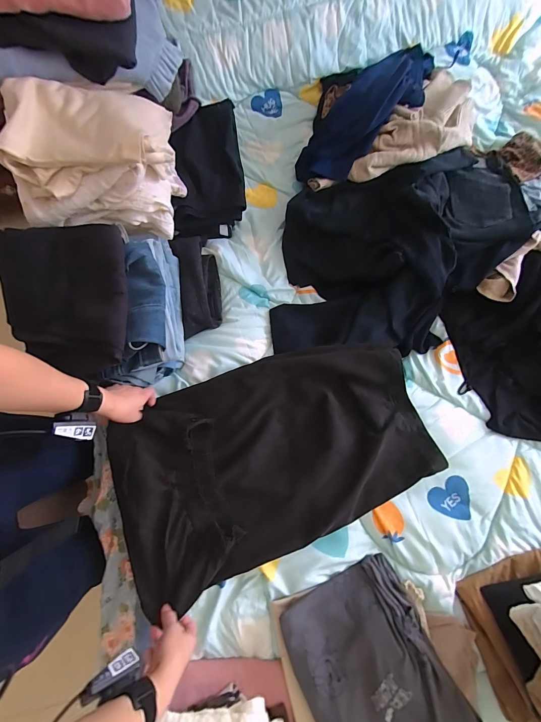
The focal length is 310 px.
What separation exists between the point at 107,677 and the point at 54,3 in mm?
1030

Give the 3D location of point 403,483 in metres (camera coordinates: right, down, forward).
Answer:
(0.266, 0.245, 0.630)

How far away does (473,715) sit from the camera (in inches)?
20.21

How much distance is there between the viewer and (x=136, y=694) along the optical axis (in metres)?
0.392

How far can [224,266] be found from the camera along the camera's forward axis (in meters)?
0.767

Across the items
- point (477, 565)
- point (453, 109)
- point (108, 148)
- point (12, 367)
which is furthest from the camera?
point (453, 109)

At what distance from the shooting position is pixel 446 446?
2.235 feet

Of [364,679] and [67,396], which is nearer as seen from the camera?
[67,396]

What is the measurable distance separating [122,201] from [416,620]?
0.934m

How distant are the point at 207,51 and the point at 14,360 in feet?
2.921

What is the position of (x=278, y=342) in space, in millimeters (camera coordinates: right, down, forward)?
(18, -43, 728)

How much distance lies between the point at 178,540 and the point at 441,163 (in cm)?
99.1

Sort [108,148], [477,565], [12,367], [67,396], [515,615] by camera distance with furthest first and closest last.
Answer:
[477,565]
[515,615]
[108,148]
[67,396]
[12,367]

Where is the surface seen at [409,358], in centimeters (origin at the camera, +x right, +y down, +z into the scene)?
(32.6, -0.7, 73.8)

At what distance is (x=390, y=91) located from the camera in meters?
0.670

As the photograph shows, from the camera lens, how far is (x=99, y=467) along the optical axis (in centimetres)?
69.6

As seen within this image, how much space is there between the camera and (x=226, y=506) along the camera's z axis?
622 millimetres

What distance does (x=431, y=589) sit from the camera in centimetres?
61.6

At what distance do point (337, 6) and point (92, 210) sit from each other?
0.732m

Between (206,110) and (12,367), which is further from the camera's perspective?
(206,110)

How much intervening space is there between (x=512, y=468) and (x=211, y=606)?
0.682 m

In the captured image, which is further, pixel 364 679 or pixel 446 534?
pixel 446 534

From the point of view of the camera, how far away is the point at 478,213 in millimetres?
726
